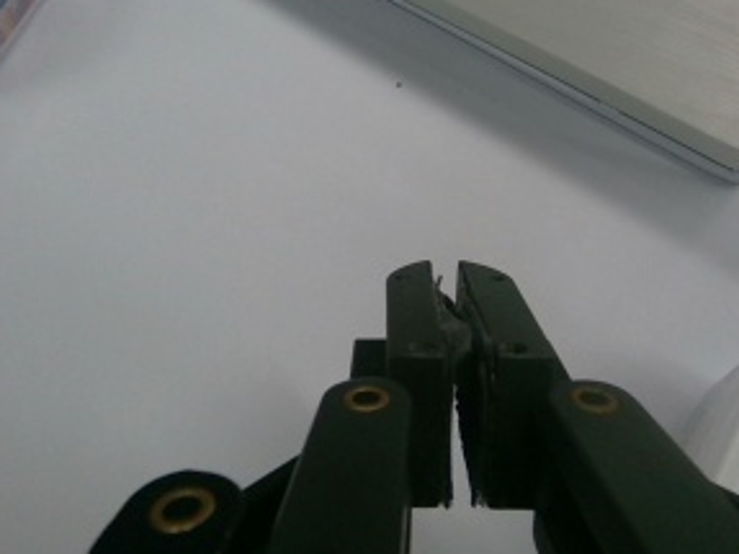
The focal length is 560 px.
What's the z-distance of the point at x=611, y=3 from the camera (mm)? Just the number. 249
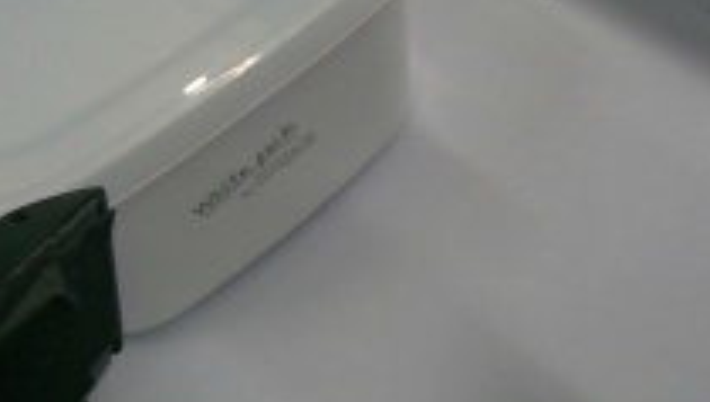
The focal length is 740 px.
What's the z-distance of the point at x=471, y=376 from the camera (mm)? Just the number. 158
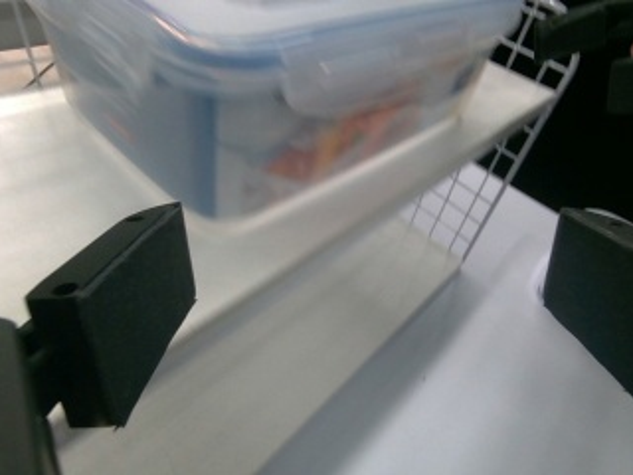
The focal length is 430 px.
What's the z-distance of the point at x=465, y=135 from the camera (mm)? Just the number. 228
